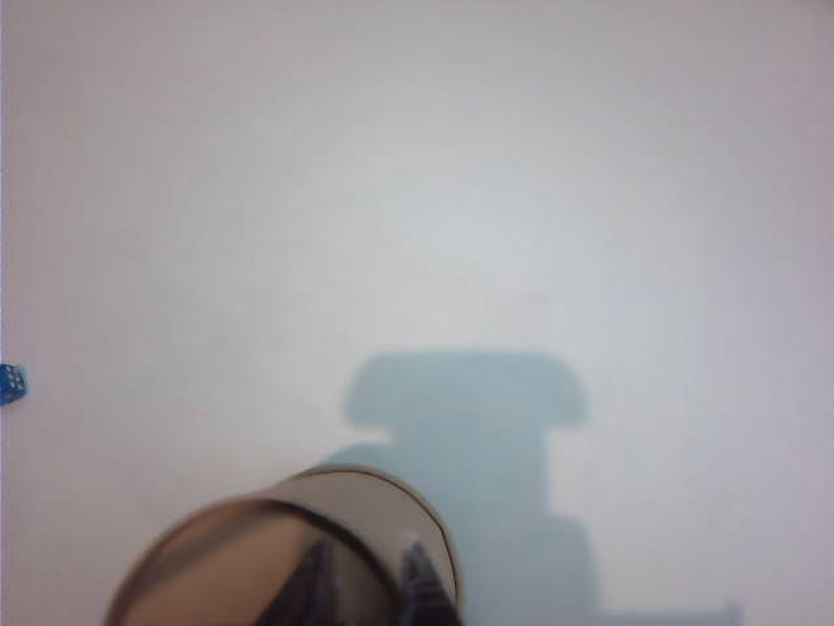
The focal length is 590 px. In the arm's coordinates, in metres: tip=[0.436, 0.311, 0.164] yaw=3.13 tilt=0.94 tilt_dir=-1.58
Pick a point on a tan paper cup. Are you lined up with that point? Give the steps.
Tan paper cup: pixel (249, 554)
Going straight down, the gripper lands at: (374, 542)
Offset right in the image ~ -0.022 m
Offset up in the image ~ -0.002 m
Image right, in the arm's axes = (cos(yaw), sin(yaw)) = (cos(3.13), sin(3.13)) = (-1.000, 0.012)
Image up, in the arm's axes = (-sin(yaw), cos(yaw)) = (-0.012, -1.000)
Move = offset right * image right + offset up * image up = -0.022 * (-1.000, 0.012) + (-0.002) * (-0.012, -1.000) = (0.022, 0.002) m
New position = tip + move = (0.436, 0.311) + (0.022, 0.002) = (0.458, 0.313) m
Distance to move = sqrt(0.022**2 + 0.002**2) = 0.022 m
Lined up (within 0.02 m)? 0.022 >= 0.02, so no
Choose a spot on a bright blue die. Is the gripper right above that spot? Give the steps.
Bright blue die: pixel (11, 384)
Going straight down, the gripper lands at: (374, 542)
Offset right in the image ~ -0.142 m
Offset up in the image ~ 0.051 m
Image right, in the arm's axes = (cos(yaw), sin(yaw)) = (cos(3.13), sin(3.13)) = (-1.000, 0.012)
Image up, in the arm's axes = (-sin(yaw), cos(yaw)) = (-0.012, -1.000)
Move = offset right * image right + offset up * image up = -0.142 * (-1.000, 0.012) + 0.051 * (-0.012, -1.000) = (0.141, -0.053) m
New position = tip + move = (0.436, 0.311) + (0.141, -0.053) = (0.577, 0.258) m
Distance to move = sqrt(0.141**2 + (-0.053)**2) = 0.151 m
Lined up (within 0.02 m)? 0.151 >= 0.02, so no
